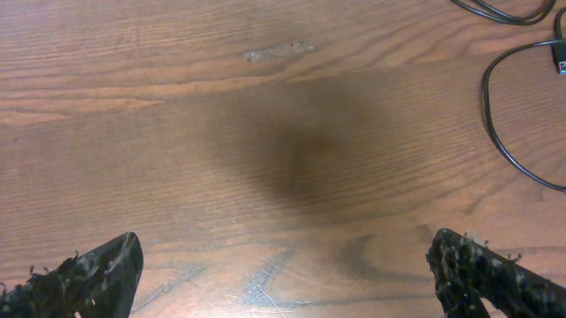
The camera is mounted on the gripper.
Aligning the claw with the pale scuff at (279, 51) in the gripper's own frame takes 0.1 in to the left and 1.7 in up.
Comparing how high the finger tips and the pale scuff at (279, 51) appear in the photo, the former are lower.
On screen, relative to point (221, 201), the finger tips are lower.
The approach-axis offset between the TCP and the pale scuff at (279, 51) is 11.6 in.
